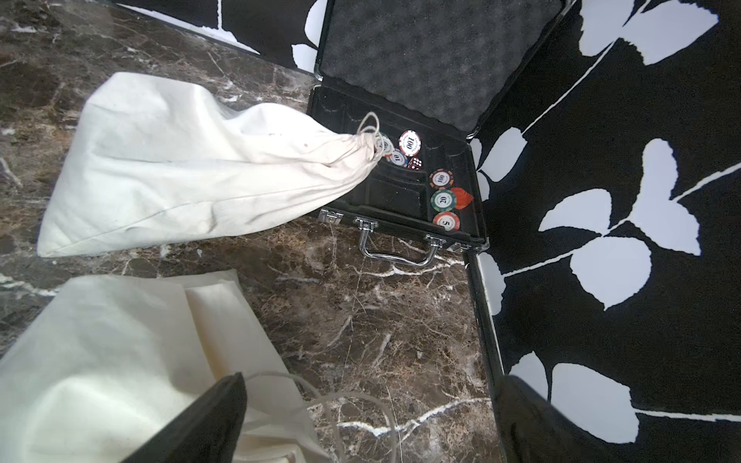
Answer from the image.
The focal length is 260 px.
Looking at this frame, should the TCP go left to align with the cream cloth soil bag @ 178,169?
Yep.

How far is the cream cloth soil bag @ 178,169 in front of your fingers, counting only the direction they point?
145 mm.

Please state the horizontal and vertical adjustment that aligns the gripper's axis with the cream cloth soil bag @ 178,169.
153 mm to the left, 41 mm up.

